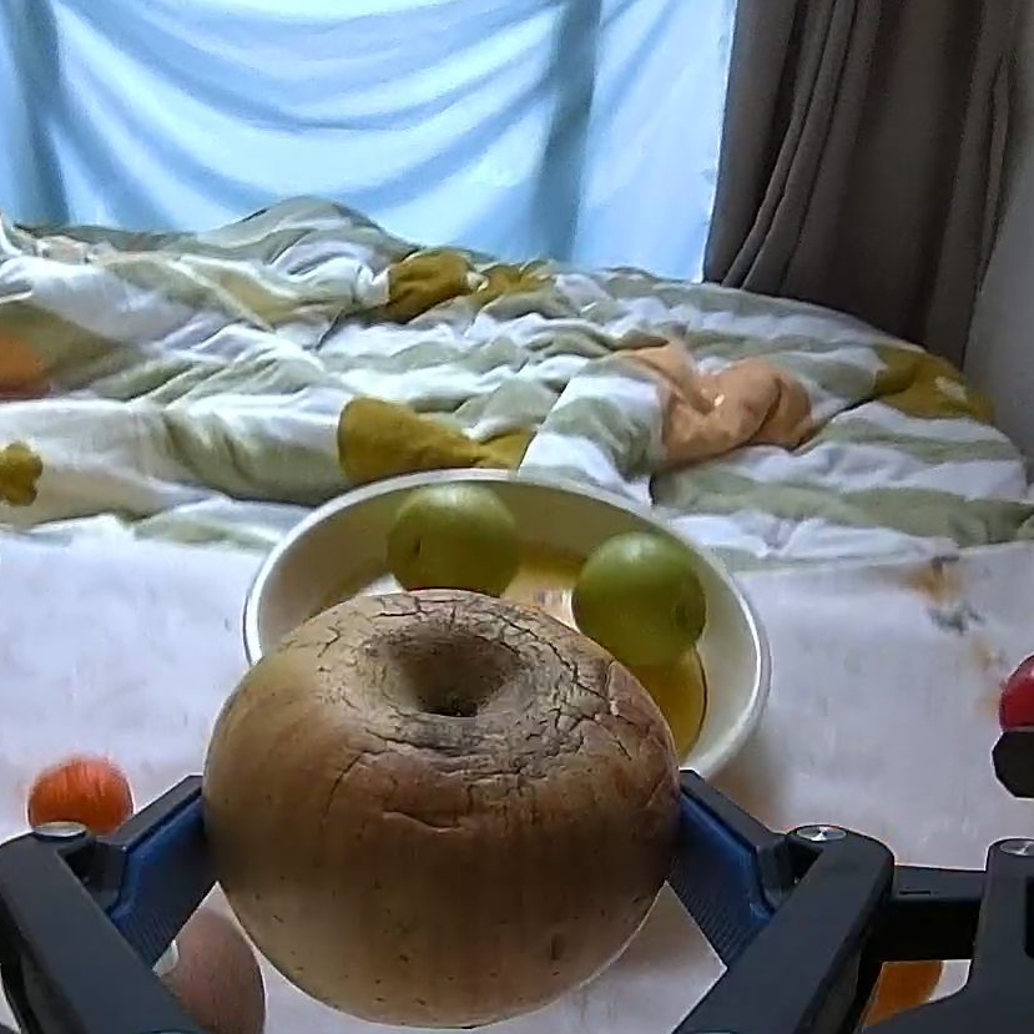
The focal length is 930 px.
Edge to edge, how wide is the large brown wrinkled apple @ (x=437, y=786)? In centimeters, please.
6.2
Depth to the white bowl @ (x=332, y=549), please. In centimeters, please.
39.1
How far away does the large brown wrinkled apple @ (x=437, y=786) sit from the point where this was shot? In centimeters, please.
10.7
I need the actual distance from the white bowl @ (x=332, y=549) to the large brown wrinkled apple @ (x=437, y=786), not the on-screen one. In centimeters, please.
28.9
